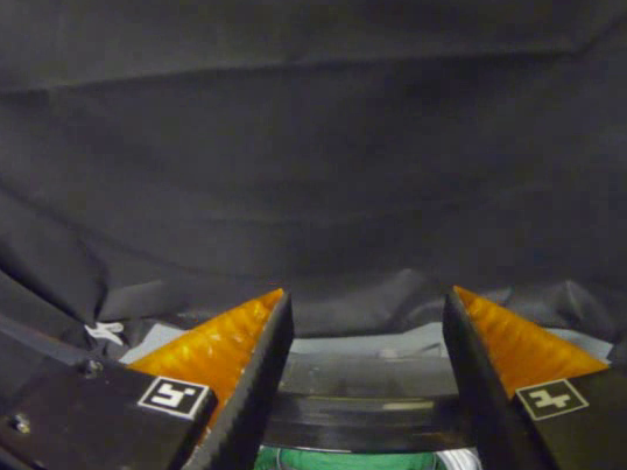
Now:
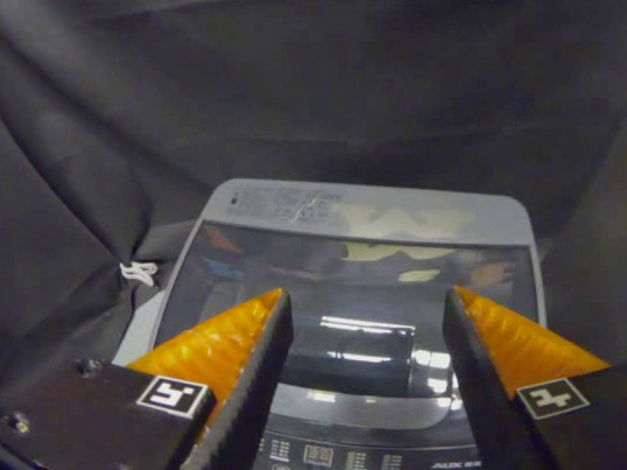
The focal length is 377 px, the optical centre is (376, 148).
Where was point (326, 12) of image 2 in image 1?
[276, 91]
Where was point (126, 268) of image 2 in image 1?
[92, 329]
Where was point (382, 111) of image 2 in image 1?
[357, 199]
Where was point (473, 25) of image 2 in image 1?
[481, 100]
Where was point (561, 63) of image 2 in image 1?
[579, 135]
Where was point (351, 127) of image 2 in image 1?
[318, 215]
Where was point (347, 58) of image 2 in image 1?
[309, 147]
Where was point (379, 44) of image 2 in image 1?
[351, 130]
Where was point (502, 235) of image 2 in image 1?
hidden
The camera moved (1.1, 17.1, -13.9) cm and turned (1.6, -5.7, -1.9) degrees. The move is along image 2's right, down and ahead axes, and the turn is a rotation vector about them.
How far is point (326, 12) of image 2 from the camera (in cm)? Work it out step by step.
Match in image 1: (276, 91)
Lens distortion: too large to triangulate
Depth by eye ≈ 51.6 cm
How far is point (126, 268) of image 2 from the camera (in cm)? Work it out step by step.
Match in image 1: (92, 329)
Lens distortion: too large to triangulate
Depth by eye ≈ 93.8 cm
